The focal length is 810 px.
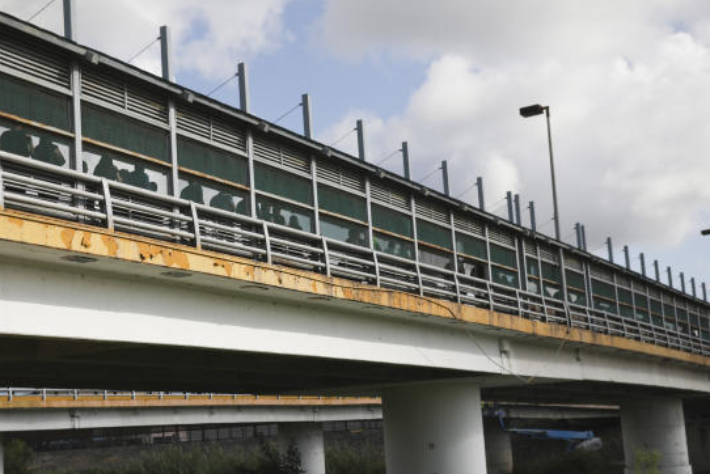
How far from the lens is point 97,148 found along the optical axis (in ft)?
43.5

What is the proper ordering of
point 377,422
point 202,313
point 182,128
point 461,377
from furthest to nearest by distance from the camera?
point 377,422
point 461,377
point 182,128
point 202,313

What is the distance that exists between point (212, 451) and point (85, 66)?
38.6 metres

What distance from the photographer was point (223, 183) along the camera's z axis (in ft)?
52.0

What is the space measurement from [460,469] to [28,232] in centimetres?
1314

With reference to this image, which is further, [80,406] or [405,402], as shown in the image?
[80,406]

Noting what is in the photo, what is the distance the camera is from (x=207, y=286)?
40.0 ft

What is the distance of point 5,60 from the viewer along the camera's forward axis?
12048 millimetres

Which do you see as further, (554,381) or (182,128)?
(554,381)

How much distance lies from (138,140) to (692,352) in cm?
2399

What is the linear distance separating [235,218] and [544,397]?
28875mm

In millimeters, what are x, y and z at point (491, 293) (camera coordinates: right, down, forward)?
(3159, 1339, 18898)

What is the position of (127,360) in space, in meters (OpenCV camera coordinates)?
(-4.07, 2.22, 14.21)

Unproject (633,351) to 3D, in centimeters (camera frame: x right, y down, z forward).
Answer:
(869, 361, 2557)

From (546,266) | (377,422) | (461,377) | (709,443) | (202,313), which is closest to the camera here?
(202,313)

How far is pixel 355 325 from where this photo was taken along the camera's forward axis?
15.5m

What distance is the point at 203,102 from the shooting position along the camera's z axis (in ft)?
50.1

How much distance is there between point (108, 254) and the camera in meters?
9.90

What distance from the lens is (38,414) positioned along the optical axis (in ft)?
107

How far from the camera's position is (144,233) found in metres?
14.7

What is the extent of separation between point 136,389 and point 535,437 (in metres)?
45.9

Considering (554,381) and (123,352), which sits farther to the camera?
(554,381)

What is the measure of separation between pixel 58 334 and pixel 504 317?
39.0 ft
